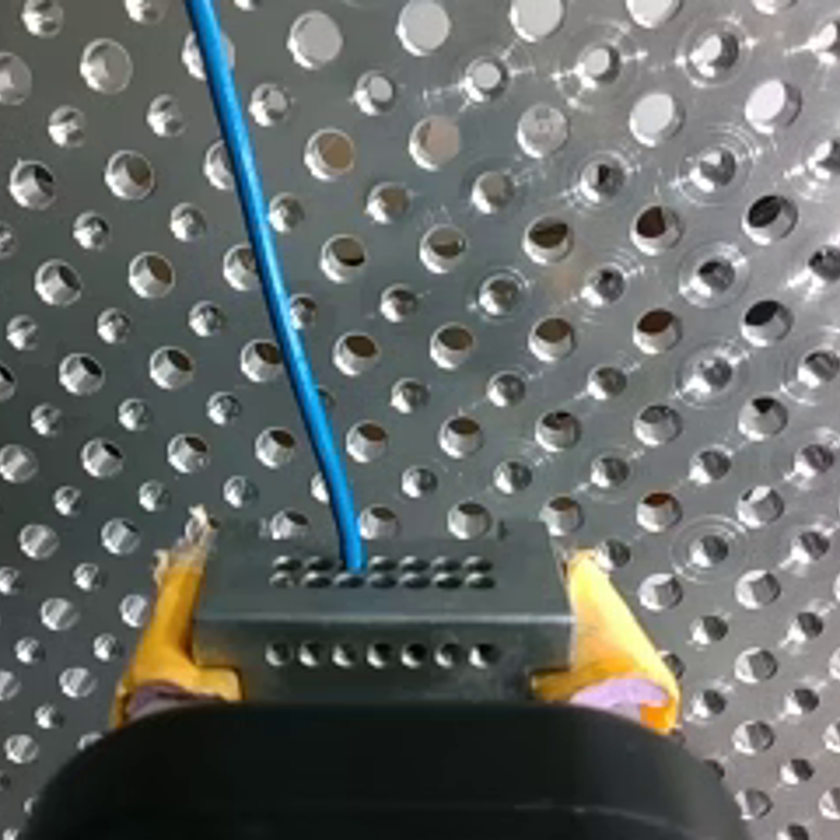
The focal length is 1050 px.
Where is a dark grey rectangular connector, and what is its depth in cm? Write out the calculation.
Position in the image: (428, 628)
Edges: (197, 610), (568, 610)
Apparent size = 568 - 197 = 371 px
Actual size ~ 4.0 cm
Distance = focal length * actual size / apparent size = 1050 * 4.0 / 371 = 11.3 cm
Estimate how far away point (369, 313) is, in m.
0.214
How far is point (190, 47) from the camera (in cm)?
19.6
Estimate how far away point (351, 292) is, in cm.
21.2
